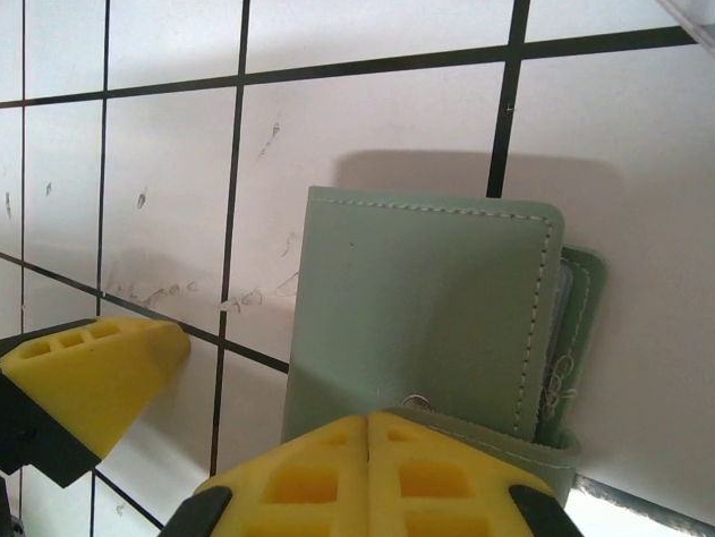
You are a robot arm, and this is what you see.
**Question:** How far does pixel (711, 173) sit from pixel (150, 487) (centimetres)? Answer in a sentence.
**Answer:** A straight line from pixel (150, 487) to pixel (711, 173) would be 24.5 centimetres long.

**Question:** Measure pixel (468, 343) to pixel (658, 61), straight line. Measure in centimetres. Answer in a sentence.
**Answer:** The estimated distance from pixel (658, 61) to pixel (468, 343) is 7.1 centimetres.

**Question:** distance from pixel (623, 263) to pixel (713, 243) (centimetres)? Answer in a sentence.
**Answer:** Pixel (623, 263) and pixel (713, 243) are 1.6 centimetres apart.

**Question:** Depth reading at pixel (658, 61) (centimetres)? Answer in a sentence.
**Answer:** The estimated depth of pixel (658, 61) from the camera is 9.3 centimetres.

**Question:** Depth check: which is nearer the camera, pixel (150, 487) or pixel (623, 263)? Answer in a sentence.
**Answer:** Weighing pixel (150, 487) against pixel (623, 263) for camera distance, the nearer is pixel (623, 263).

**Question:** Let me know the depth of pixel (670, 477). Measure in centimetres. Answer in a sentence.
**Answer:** From the look of it, pixel (670, 477) is 9.4 centimetres from the camera.

